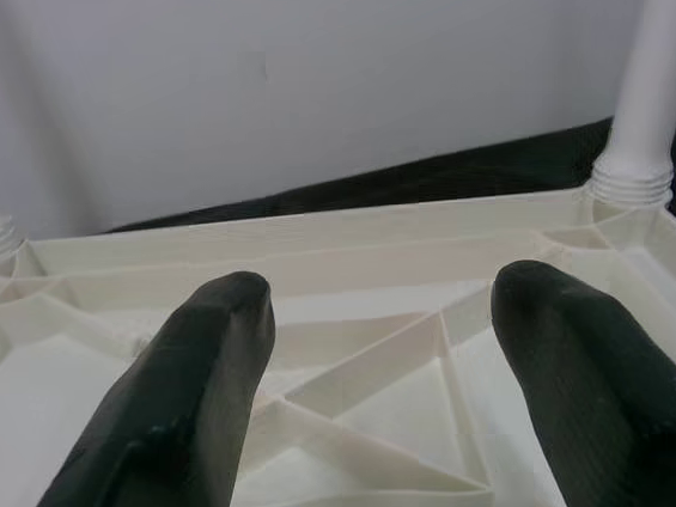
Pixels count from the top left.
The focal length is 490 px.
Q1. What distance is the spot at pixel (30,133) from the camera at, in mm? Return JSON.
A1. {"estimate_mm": 458}

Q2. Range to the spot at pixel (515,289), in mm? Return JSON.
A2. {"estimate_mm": 95}

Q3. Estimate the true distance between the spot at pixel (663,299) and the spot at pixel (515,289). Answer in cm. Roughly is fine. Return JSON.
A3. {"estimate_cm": 24}

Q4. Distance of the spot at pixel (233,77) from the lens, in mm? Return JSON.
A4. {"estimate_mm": 486}

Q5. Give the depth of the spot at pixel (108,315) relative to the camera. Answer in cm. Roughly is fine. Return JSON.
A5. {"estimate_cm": 32}

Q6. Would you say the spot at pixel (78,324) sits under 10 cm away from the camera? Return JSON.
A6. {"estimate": false}

